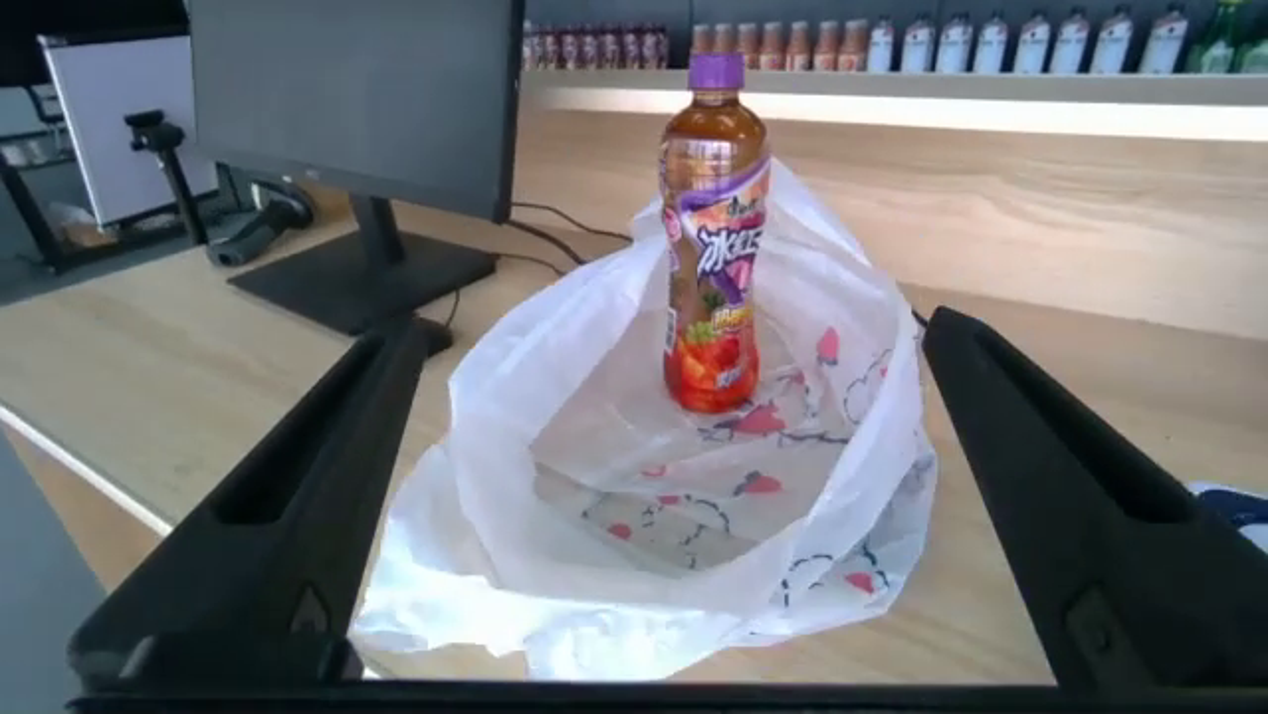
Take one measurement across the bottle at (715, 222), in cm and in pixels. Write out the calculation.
Real span ~ 20.8 cm
Edges: (715, 54), (715, 411)
Span in the image = 411 - 54 = 357 px
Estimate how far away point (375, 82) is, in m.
0.522
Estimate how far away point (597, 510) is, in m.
0.352
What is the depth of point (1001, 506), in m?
0.097
